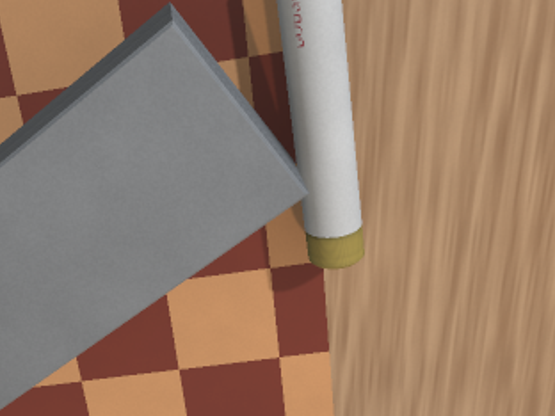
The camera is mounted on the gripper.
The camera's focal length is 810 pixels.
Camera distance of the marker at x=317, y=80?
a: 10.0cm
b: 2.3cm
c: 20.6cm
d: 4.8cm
c
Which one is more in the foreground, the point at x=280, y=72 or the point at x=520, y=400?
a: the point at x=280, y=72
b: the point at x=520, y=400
a
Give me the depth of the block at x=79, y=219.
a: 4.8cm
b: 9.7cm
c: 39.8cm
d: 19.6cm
d
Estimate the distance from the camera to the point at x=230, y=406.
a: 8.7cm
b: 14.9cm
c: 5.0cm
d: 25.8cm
d
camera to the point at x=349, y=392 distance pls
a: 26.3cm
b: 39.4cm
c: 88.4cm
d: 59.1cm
a
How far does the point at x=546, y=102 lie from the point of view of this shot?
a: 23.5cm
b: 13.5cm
a
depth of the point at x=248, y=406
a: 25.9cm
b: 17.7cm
a
